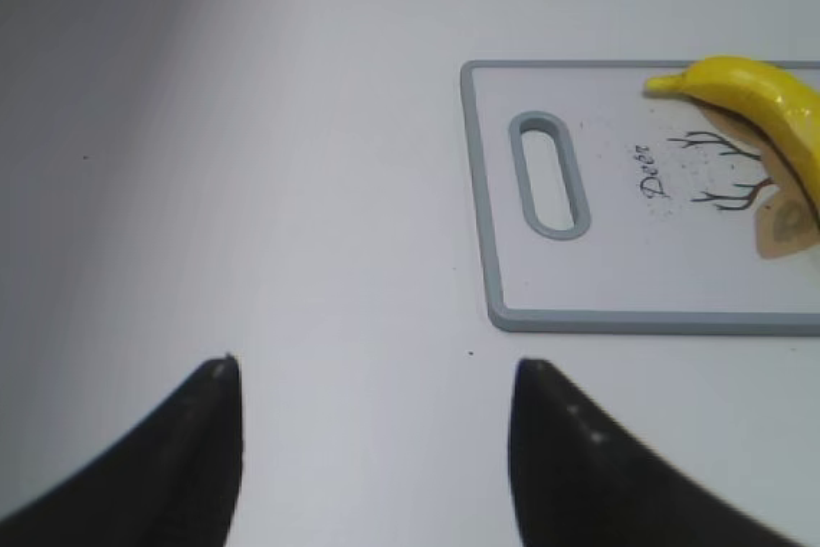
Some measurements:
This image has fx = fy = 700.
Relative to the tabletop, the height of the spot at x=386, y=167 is 0.0 centimeters.
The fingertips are 22.0 centimeters off the tabletop.
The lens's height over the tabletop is 33.3 centimeters.
